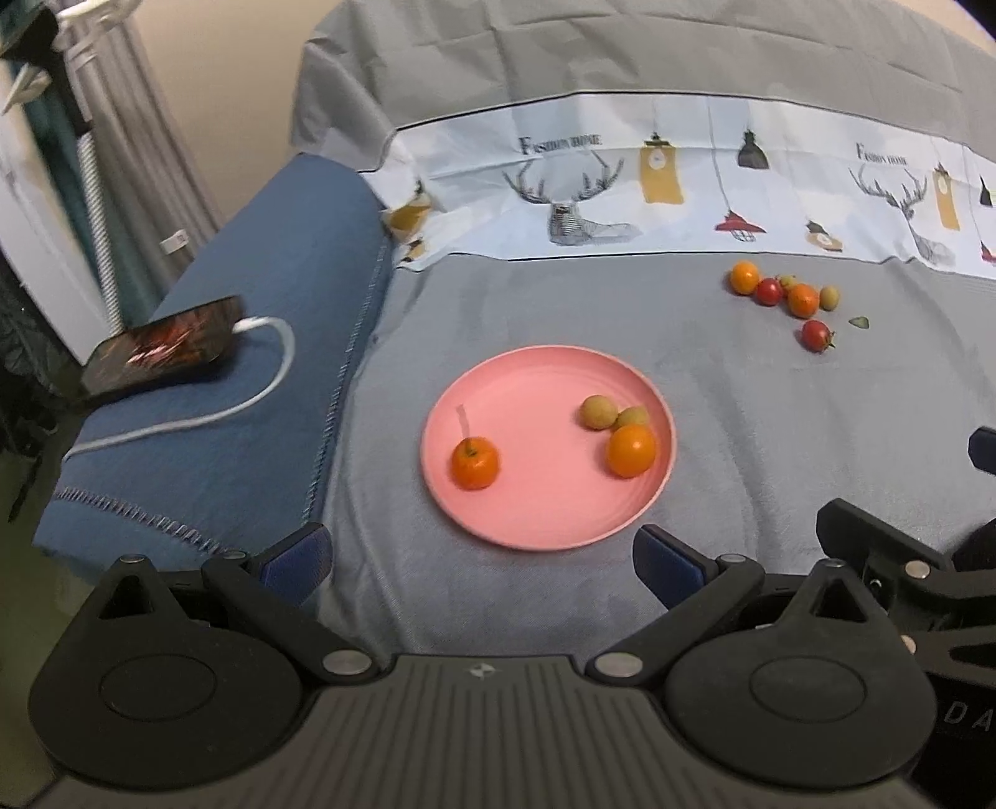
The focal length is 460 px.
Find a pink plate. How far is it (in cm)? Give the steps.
Pixel: (535, 523)
Endpoints: (419, 448), (676, 448)
Span in pixels = 676 - 419 = 257 px
Physical span: about 20.1 cm
Depth = focal length * physical span / span in pixels = 460 * 20.1 / 257 = 36.0 cm
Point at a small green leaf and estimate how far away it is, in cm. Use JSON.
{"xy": [861, 322], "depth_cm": 40.3}
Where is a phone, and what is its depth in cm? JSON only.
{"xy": [163, 348], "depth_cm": 28.0}
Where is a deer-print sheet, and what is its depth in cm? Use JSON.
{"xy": [622, 185], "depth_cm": 61.6}
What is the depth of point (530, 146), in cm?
61.0
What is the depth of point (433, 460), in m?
0.366
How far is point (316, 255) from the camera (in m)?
0.422
